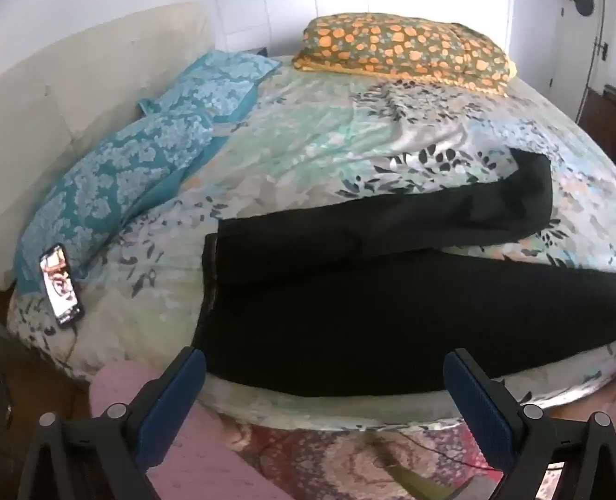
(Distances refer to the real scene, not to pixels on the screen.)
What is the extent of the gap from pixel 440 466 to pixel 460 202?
2.153 feet

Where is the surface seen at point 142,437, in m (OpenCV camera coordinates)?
(-0.047, 0.051, 0.057)

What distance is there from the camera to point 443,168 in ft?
1.976

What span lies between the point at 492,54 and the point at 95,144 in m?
1.512

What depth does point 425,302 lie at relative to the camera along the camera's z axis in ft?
1.206

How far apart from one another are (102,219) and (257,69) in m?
0.984

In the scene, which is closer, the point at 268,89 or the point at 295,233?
the point at 295,233

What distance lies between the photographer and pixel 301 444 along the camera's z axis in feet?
2.043

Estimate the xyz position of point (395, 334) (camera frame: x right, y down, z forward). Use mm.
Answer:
(112, 108, 344)

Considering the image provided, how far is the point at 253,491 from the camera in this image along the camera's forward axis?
0.229 metres

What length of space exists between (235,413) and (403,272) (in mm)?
318

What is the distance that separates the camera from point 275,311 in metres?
0.388

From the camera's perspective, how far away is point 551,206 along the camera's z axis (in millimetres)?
459

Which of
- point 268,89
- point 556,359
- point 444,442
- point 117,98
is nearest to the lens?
point 556,359

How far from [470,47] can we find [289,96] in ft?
2.604

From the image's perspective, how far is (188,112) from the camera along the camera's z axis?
30.64 inches

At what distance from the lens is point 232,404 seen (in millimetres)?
336

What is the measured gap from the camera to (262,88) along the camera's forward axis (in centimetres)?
109.8

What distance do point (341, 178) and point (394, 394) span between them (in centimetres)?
45.7

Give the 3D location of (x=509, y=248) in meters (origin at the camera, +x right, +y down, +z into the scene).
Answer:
(0.357, -0.007, 0.421)

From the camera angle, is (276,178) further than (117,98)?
No

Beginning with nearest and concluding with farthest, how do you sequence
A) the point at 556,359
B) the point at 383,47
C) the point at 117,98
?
the point at 556,359 < the point at 117,98 < the point at 383,47

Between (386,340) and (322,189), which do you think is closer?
(386,340)
